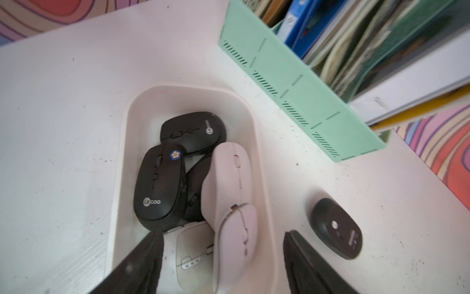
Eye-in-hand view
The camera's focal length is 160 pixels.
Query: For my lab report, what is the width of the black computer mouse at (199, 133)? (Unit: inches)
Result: approximately 2.3 in
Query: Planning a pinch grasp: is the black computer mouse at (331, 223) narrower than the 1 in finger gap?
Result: no
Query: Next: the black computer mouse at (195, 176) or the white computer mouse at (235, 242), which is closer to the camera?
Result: the white computer mouse
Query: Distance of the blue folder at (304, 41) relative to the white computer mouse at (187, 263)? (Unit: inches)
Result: approximately 14.1 in
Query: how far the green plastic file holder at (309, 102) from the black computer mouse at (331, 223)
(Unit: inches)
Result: approximately 7.3 in
